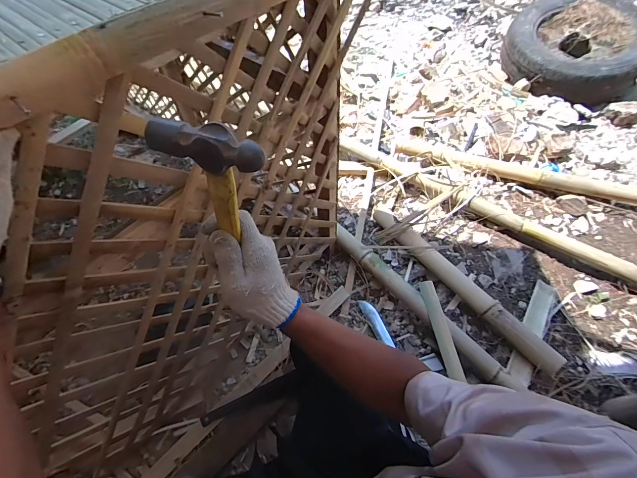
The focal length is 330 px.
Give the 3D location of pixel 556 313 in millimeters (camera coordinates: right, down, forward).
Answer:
(674, 211, 935)

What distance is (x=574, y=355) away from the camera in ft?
2.874

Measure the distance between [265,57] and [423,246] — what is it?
708mm

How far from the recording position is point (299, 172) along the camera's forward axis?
0.649 metres

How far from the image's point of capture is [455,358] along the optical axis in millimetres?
815

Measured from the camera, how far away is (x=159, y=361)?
0.603 m

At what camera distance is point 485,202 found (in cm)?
107.0

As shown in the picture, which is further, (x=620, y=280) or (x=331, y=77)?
(x=620, y=280)

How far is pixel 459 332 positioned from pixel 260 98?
72.3 centimetres

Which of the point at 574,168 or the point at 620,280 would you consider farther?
the point at 574,168

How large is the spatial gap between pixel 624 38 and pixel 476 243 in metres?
1.251

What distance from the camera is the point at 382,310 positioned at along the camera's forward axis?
963 mm

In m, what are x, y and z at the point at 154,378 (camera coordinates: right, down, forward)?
(-0.309, 0.263, 0.622)

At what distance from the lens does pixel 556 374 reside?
0.856 metres

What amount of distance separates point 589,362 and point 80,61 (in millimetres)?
1180

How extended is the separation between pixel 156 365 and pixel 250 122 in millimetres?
461

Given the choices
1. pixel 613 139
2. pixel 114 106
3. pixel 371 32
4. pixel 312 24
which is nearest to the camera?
pixel 114 106

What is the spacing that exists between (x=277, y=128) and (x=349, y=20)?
172.7 centimetres

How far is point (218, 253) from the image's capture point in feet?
1.119

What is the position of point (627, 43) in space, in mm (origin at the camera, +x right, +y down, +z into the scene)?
(1311, -828, 1400)

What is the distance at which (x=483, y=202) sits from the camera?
1069 mm

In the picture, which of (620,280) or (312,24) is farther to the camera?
(620,280)

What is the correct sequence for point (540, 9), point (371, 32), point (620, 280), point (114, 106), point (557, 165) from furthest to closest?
point (371, 32)
point (540, 9)
point (557, 165)
point (620, 280)
point (114, 106)
